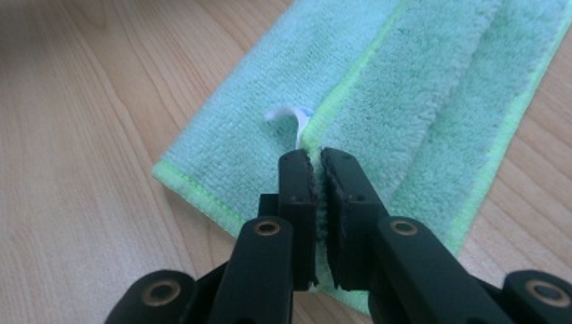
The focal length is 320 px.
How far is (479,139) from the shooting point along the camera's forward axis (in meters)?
0.11

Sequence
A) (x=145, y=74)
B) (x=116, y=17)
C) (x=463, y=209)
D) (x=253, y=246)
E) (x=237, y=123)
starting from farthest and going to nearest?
1. (x=116, y=17)
2. (x=145, y=74)
3. (x=237, y=123)
4. (x=463, y=209)
5. (x=253, y=246)

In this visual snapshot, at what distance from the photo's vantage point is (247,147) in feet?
0.38

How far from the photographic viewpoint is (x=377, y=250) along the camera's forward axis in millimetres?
67

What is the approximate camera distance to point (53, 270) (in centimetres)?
13.1

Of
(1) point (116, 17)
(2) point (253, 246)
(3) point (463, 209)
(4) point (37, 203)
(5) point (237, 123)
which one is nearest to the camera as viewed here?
(2) point (253, 246)

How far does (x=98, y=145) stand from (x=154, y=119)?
0.096 feet

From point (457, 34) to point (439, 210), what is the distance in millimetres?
77

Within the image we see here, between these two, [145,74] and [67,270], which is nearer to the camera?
[67,270]

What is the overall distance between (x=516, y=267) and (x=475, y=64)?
0.08 metres

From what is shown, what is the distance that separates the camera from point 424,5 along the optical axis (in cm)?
14.4

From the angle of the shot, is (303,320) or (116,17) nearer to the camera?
(303,320)

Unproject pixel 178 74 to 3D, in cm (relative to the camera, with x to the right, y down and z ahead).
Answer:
(-5.6, -4.6, 16.7)

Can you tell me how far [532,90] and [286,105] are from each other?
98 mm

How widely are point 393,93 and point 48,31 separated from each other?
209 millimetres

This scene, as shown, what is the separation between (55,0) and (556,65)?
0.28 metres

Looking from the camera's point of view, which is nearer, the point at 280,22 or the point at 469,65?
the point at 469,65

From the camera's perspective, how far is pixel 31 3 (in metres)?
0.21

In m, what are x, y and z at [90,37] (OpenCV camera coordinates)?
(-0.116, -0.074, 0.188)

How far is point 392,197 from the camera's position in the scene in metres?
0.10

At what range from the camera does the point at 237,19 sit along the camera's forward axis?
7.02 inches

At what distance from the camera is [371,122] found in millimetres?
114

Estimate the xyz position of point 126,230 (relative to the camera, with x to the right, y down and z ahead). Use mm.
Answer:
(-67, 28, 134)
